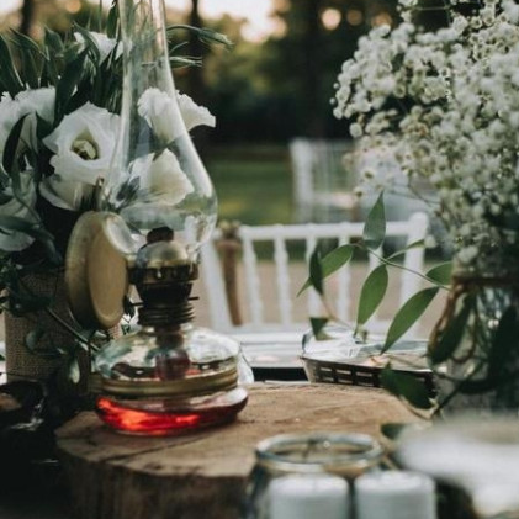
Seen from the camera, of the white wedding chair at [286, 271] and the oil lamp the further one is the white wedding chair.
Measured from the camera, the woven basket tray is 5.2ft away.
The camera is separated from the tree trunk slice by 4.2ft.
